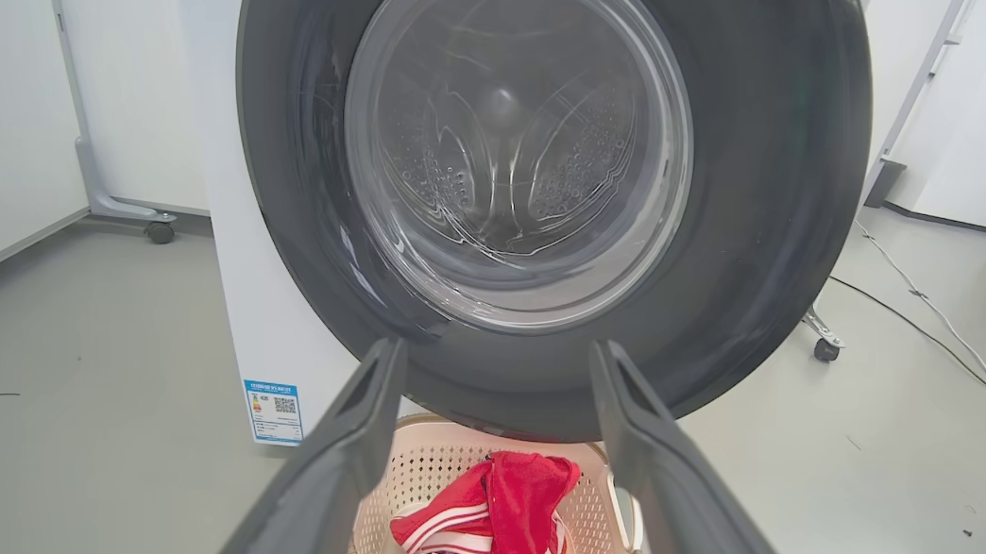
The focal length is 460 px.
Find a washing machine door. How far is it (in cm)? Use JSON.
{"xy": [751, 182], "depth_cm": 28.1}
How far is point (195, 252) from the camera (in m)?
1.076
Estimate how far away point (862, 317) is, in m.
1.385
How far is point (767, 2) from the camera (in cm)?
24.0
